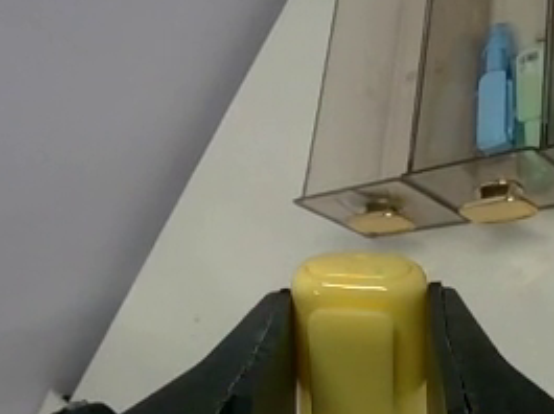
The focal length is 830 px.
For this image, determine the depth of pixel (155, 122). Answer in centimeters. Number only.
Answer:
68.9
Measure the straight-line distance from pixel (164, 408) to pixel (235, 74). Answer in centimeters. Number only.
Answer:
63.2
How far back from the lens is pixel (124, 216)? Answer in centimeters. Number only.
Answer:
70.3
what depth is pixel (406, 239) at
Answer in centimeters. Number only.
Answer:
49.0
Estimate how far from the lens pixel (391, 57) is. Answer in centimeters. Number only.
Answer:
55.4
Tell me the distance from the viewpoint to pixel (245, 76). Answer in centimeters. Number only.
Answer:
70.0
I'm trying to tell which is farther from the camera, pixel (235, 74) or pixel (164, 408).
Answer:
pixel (235, 74)
